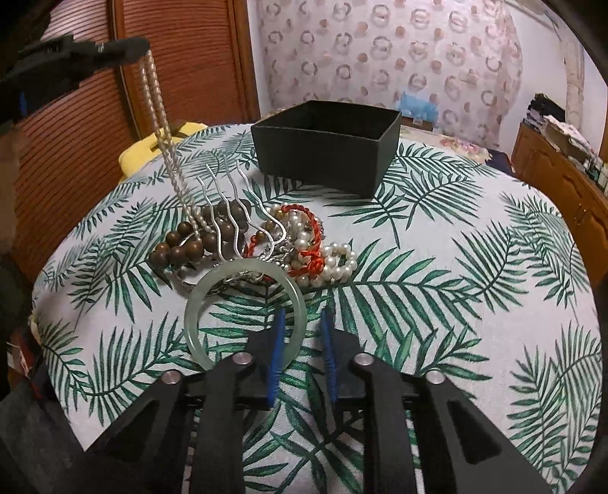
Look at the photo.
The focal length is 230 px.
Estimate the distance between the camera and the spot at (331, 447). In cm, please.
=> 8.4 centimeters.
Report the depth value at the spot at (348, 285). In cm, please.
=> 14.5 centimeters.
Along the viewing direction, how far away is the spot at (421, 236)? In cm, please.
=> 16.8 centimeters.
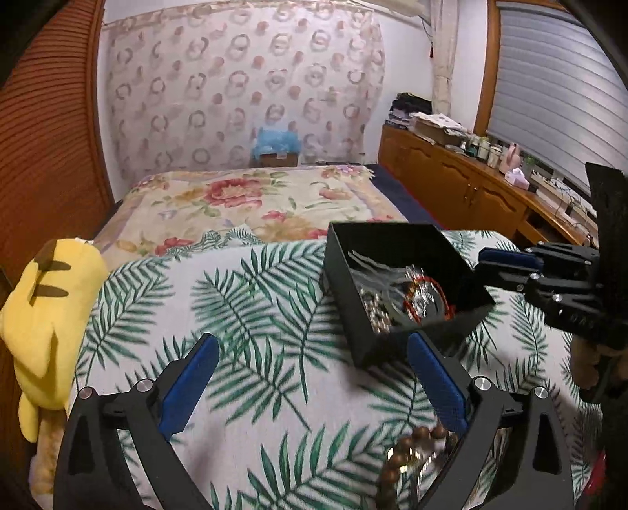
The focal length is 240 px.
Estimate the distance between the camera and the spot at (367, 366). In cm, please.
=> 18.1 centimeters.
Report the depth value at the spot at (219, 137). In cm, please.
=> 162.2 centimeters.
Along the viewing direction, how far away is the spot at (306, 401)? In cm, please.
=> 15.8 centimeters.
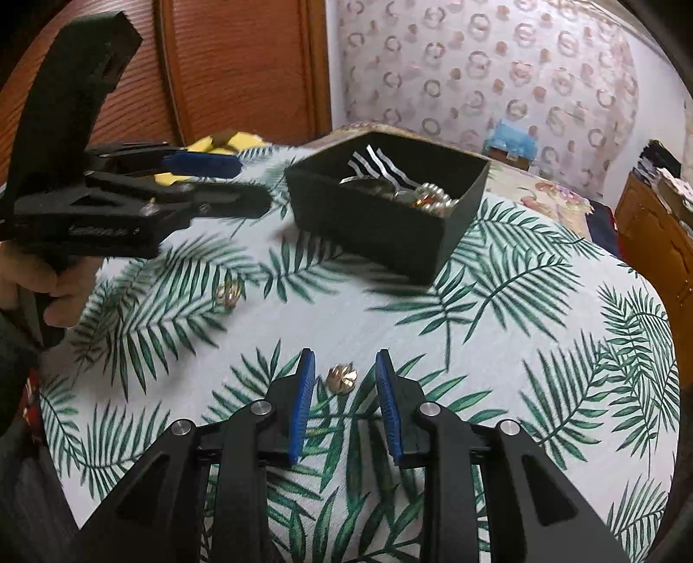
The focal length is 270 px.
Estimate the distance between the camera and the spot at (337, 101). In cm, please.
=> 185.0 centimeters.
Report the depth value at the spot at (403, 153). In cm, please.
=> 23.7 centimeters.
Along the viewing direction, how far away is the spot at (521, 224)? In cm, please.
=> 22.0 centimeters.
